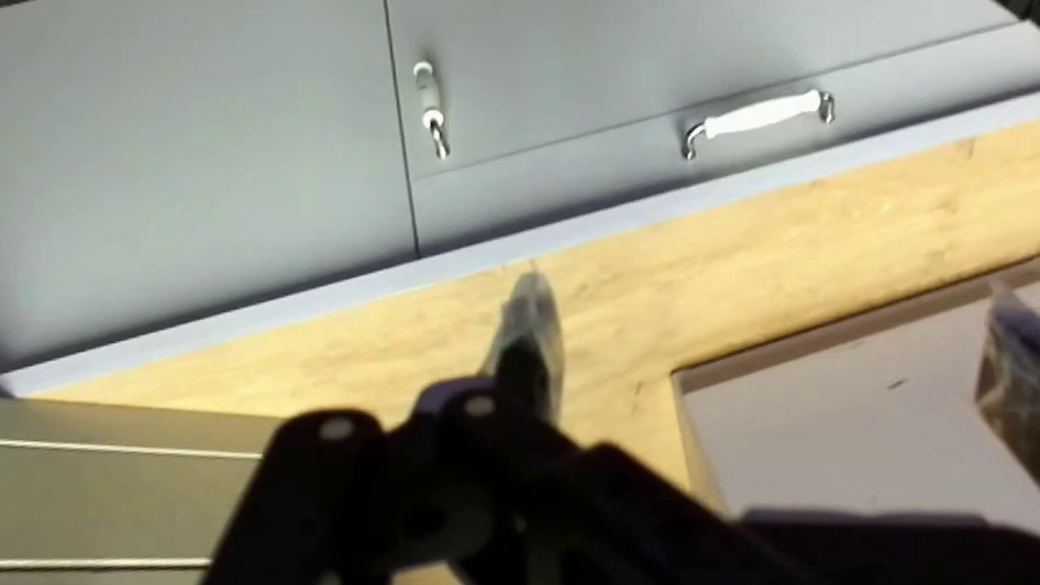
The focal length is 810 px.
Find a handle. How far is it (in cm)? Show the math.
Position in the image: (770, 112)
Edge pixels: (685, 140), (833, 103)
Size in the image = sqrt((833 - 685)^2 + (140 - 103)^2) = 153 px
Physical size ≈ 13.4 cm
Depth = focal length * physical size / size in the image = 810 * 13.4 / 153 = 70.9 cm
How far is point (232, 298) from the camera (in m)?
0.616
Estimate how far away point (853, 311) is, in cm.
74.5
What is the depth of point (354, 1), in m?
0.960
